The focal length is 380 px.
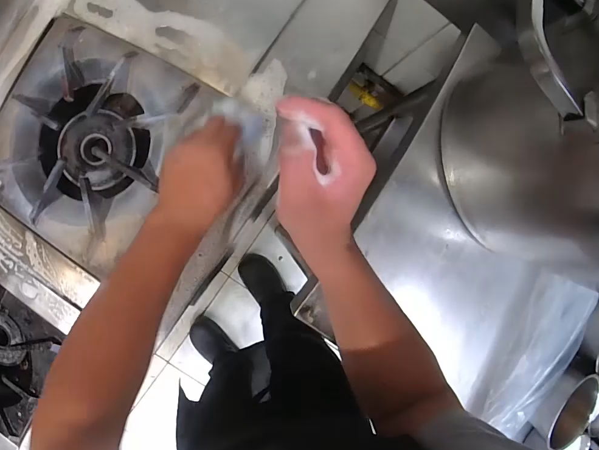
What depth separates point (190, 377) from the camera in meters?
1.206

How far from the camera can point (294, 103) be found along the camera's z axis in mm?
253

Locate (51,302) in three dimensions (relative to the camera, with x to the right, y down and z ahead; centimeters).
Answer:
(-35.5, 10.9, 44.8)

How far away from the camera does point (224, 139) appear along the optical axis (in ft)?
1.250

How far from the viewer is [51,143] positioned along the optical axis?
0.475 m

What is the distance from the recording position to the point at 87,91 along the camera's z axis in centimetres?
47.9

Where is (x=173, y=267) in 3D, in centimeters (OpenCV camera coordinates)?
(-12.3, 4.2, 34.9)

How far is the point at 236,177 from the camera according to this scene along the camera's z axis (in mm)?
408

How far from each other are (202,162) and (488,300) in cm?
38.7

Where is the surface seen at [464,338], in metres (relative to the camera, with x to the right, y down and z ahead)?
(0.224, 0.135, 0.440)

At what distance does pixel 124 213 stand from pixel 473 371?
522 millimetres

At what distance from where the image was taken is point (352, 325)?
0.332 metres

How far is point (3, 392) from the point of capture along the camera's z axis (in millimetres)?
463

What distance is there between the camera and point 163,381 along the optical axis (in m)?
1.187
